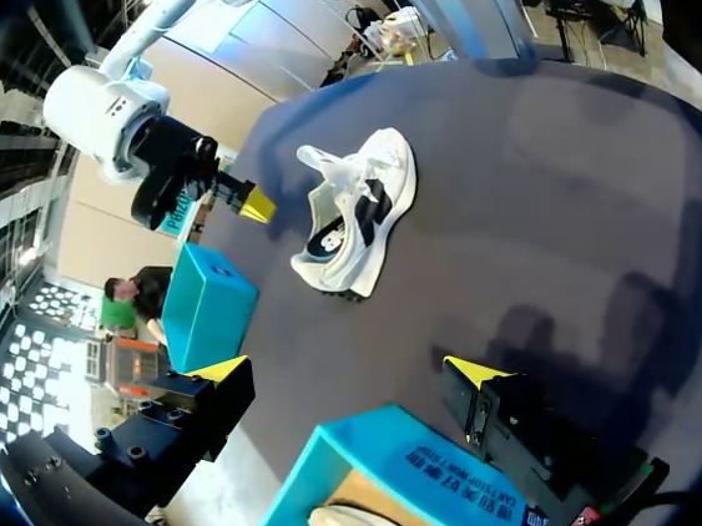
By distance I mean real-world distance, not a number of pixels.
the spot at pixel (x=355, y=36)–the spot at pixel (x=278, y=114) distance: 2267 millimeters
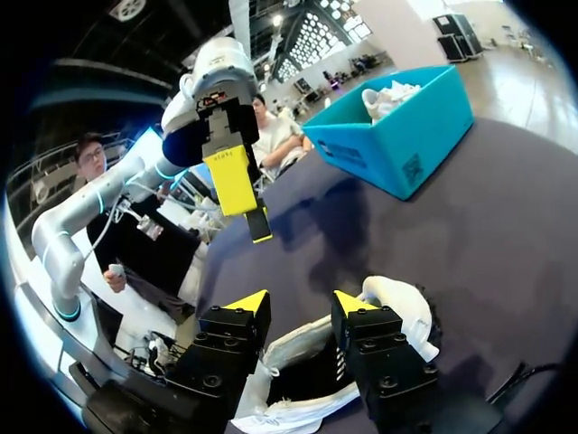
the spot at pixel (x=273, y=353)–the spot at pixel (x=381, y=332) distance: 110 millimeters
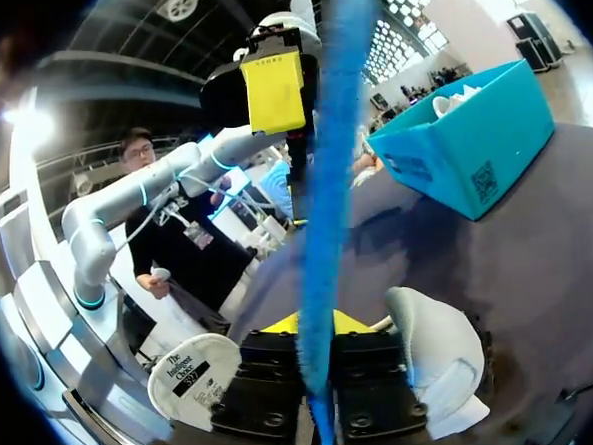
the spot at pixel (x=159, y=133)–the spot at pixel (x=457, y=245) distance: 7210 millimeters
